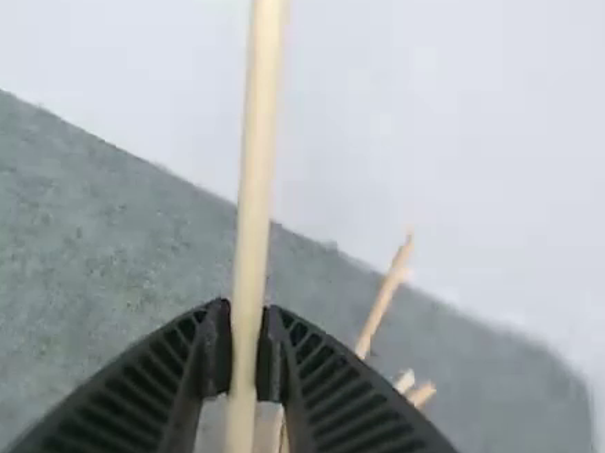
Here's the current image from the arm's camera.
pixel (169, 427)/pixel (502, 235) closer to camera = pixel (169, 427)
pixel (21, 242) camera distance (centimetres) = 46.2
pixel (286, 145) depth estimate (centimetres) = 57.3
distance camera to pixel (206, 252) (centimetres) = 54.2
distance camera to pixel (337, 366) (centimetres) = 11.2
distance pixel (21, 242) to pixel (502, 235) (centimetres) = 43.3
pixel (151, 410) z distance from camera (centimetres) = 9.6
